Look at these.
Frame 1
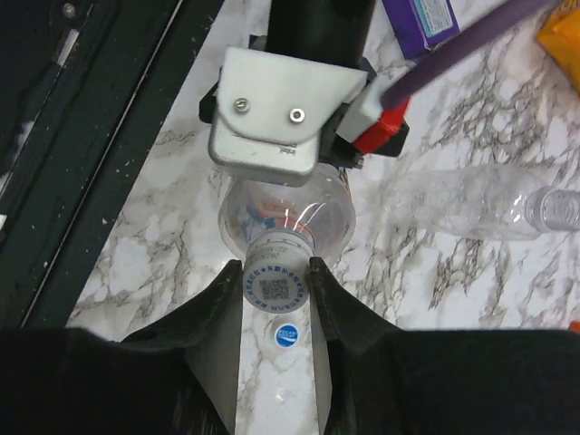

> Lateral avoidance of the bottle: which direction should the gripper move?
left
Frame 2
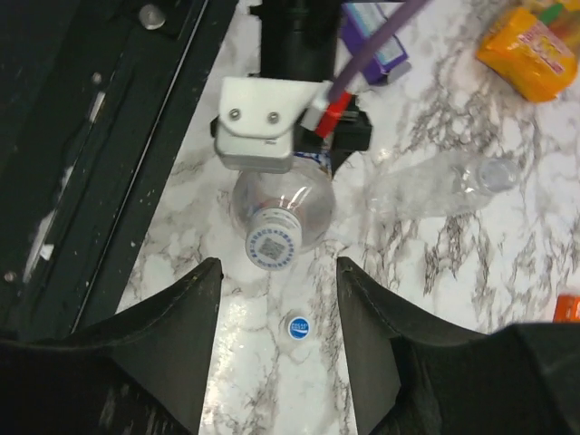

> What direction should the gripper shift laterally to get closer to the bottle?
right
